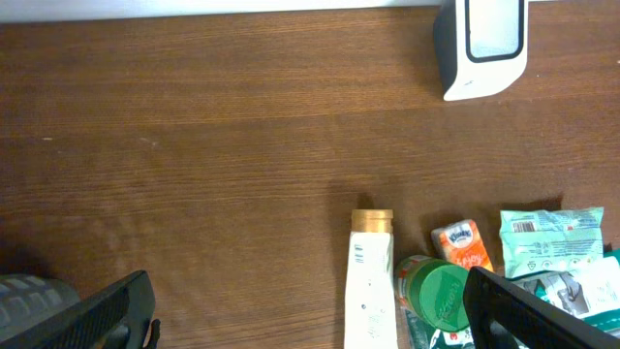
If the end effector travels 0.2 meters straight along where it's pointed, does it stop short of the white barcode scanner?
a. Yes
b. No
a
The pale green printed pouch at 552,240 sideways from the fingers: how far?
a. right 0.296 meters
b. left 0.296 meters
a
Give the horizontal offset in the image from the fingertips to the white barcode scanner.
a. left 0.195 meters
b. right 0.195 meters
b
would 0.097 meters of forward travel leave the gripper short of the pale green printed pouch at 552,240
a. Yes
b. No
a
